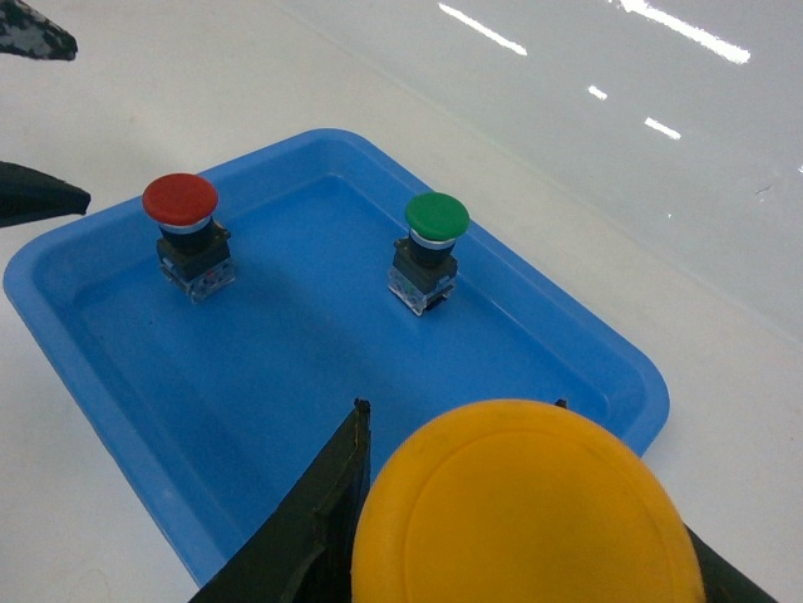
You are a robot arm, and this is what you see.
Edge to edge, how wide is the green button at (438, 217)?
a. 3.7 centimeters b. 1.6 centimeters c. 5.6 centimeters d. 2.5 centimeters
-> a
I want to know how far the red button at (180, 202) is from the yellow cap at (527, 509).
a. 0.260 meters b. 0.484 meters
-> a
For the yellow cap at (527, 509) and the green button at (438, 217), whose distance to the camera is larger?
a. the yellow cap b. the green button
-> b
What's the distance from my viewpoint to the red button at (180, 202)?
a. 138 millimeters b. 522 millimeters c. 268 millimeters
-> c
